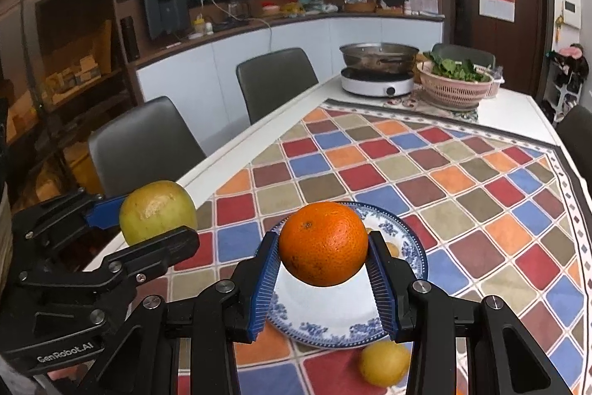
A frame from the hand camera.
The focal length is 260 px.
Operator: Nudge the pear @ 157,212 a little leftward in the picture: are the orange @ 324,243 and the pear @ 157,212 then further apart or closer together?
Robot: Further apart
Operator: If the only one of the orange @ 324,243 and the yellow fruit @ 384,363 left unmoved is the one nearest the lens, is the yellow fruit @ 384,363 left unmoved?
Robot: No
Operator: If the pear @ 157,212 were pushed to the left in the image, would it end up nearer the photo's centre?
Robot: No
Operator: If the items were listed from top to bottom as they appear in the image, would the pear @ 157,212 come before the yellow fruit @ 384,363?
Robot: Yes
